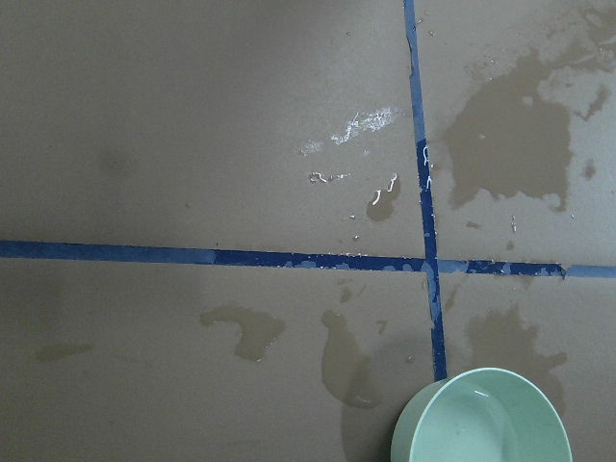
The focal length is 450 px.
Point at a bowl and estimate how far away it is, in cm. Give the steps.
Location: (484, 414)
Edges: (401, 414), (556, 414)
Size in pixels = 556 - 401 = 155 px
Real size: about 10.2 cm
Distance = focal length * real size / size in pixels = 450 * 10.2 / 155 = 29.6 cm
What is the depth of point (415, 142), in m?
0.353
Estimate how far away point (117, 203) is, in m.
0.276
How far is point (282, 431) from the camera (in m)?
0.277
